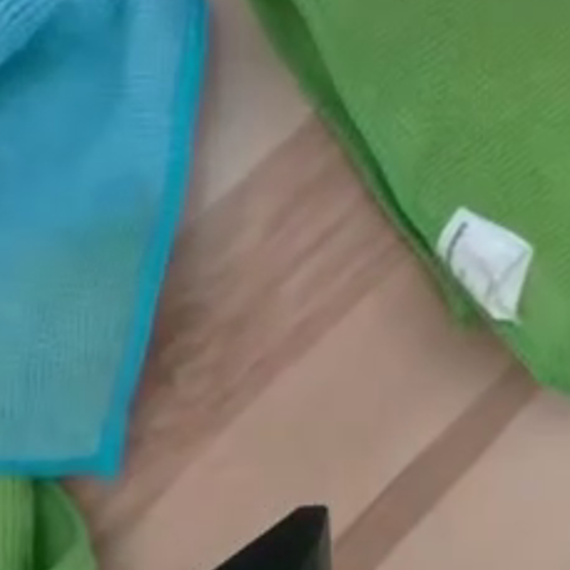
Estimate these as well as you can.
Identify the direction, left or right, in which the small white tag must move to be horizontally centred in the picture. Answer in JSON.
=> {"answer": "left"}
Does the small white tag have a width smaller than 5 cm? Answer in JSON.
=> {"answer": true}
